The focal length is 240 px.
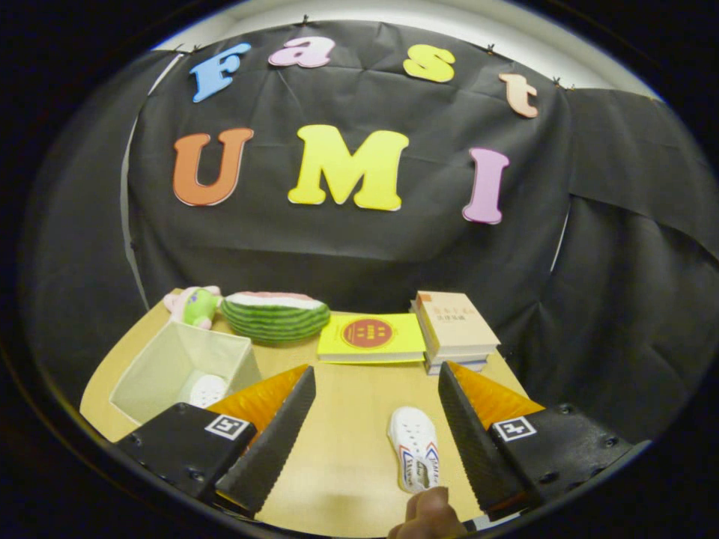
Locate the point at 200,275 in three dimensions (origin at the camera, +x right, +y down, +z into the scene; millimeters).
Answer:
(-609, 22, 771)

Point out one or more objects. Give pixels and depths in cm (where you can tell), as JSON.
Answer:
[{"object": "pale wooden tabletop", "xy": [342, 464]}, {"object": "open cream fabric storage box", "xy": [155, 370]}, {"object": "striped green watermelon-slice plush", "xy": [275, 314], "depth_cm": 54.2}, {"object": "flat yellow book", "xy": [371, 337], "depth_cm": 59.7}]

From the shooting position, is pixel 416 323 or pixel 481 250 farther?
pixel 481 250

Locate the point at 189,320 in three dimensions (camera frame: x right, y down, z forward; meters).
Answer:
(-0.447, 0.146, 0.496)

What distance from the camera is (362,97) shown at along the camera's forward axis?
602 millimetres

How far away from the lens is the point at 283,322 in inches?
21.57

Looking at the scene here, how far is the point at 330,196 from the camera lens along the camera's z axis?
72.4 cm

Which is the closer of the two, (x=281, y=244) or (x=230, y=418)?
(x=230, y=418)

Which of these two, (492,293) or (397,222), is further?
(492,293)

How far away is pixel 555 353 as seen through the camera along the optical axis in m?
0.756

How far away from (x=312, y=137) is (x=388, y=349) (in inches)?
29.17

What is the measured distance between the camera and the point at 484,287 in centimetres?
89.2

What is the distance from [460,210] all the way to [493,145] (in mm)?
337

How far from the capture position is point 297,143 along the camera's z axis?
647 millimetres

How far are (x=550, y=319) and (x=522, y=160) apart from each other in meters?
0.819

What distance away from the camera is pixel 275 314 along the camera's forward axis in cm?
54.2

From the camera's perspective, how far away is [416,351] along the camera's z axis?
0.539 m

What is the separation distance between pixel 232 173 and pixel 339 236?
45.3 cm
